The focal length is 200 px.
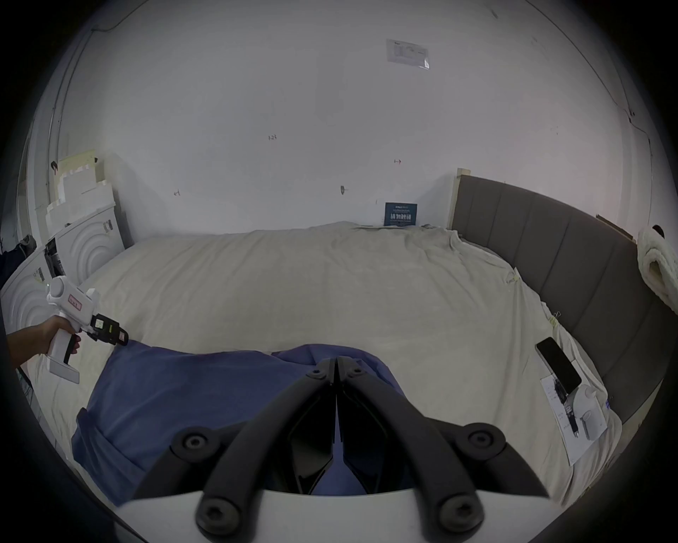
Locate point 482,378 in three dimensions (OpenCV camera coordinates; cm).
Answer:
(24.7, 18.4, 25.7)

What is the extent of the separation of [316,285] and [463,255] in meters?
0.529

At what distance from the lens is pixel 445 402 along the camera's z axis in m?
0.238

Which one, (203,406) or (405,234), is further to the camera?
(405,234)

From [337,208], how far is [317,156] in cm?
28.1

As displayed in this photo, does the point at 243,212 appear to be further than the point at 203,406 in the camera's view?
Yes

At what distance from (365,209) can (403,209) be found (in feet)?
0.668

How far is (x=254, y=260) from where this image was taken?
642 millimetres

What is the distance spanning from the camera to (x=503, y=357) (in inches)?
11.03

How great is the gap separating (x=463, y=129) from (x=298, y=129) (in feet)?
2.830

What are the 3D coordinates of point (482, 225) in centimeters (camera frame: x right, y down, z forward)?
(58.1, -19.2, 67.0)

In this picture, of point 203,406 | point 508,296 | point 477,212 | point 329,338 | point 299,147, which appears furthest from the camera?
point 299,147

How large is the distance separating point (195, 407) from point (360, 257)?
1.907 ft

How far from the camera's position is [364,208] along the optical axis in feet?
3.257

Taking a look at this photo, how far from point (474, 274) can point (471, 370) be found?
1.165ft

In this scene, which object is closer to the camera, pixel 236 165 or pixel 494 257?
pixel 494 257

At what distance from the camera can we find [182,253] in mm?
716

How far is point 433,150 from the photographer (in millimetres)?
836

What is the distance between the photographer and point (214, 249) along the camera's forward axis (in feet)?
2.455

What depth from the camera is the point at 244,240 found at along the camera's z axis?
0.814 meters

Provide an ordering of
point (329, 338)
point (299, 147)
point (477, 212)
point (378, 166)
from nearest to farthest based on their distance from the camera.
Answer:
point (329, 338) → point (477, 212) → point (299, 147) → point (378, 166)

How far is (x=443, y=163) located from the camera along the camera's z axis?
0.865m

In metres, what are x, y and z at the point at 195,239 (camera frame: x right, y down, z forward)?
(-0.753, -0.169, 0.866)
